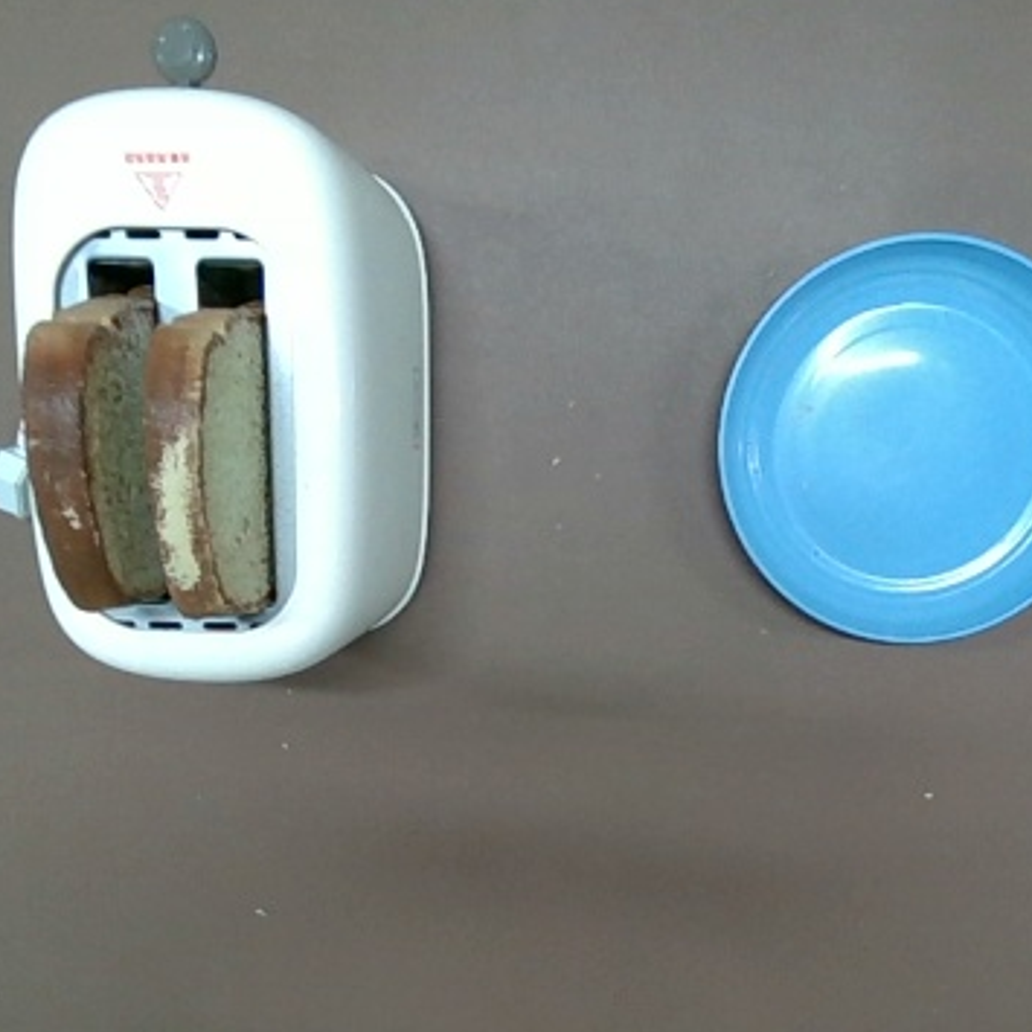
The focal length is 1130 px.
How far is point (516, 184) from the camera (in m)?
0.555
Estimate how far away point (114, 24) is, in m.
0.545
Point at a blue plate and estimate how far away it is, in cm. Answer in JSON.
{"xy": [922, 396], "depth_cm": 56.4}
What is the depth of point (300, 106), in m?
0.550
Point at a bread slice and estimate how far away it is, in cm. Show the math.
Location: (207, 367)
Edges: (204, 311), (214, 616)
Span in pixels = sqrt((214 - 204)**2 + (616 - 311)**2) = 305 px
Actual span ~ 10.2 cm
Distance = focal length * actual span / span in pixels = 1130 * 10.2 / 305 = 37.8 cm
